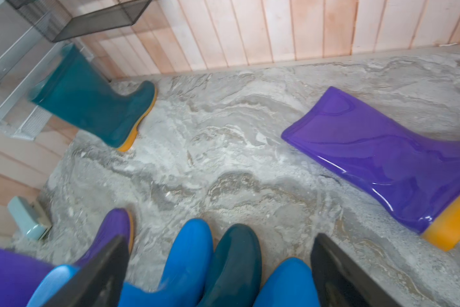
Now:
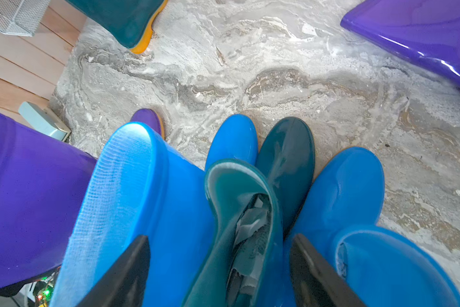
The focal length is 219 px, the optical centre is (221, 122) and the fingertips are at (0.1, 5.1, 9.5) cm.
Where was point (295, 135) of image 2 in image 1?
[239, 248]
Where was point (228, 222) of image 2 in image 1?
out of view
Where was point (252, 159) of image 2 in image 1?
[205, 267]
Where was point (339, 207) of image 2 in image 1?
out of view
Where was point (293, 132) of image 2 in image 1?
[238, 244]
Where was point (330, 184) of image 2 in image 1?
[268, 303]
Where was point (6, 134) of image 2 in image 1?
out of view
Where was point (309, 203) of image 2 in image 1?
out of view
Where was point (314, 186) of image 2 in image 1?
[256, 302]
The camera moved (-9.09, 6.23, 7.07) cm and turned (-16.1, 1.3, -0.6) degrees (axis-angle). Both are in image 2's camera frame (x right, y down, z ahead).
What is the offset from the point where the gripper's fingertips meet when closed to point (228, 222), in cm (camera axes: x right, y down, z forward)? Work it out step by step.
In image 1: out of view, so can't triangulate
Depth by eye: about 15.5 cm
Right of the camera: about 0.5 cm
Down from the camera: about 6.6 cm
Offset = (right, down, depth) - fingertips = (0.5, 6.6, 15.5) - (0.1, 5.1, 9.5) = (0.4, 1.5, 6.0) cm
Is that point where the fingertips would close? no
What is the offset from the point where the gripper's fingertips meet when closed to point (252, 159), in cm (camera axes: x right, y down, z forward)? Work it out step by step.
In image 1: (205, 267)
Lens distortion: small
With the camera's turn undone = (205, 267) rotated by (16.1, -1.3, 0.6) degrees = (201, 191)
Shift in x = 201 - 252 = -51 px
Pixels from centre = 201 - 221 = -20 px
Depth = (focal length * move right - pixels from centre * move ahead) / shift = (219 * (-9.09) - (-20) * 7.07) / (-51) = (-1990.71 - (-141.4)) / (-51) = -1849.31 / (-51) = 36.3 cm
Right of the camera: about 5.3 cm
Down from the camera: about 5.7 cm
Offset = (right, down, depth) - fingertips = (5.3, 5.7, 36.3) - (0.1, 5.1, 9.5) = (5.2, 0.6, 26.8) cm
Is that point where the fingertips would close? no
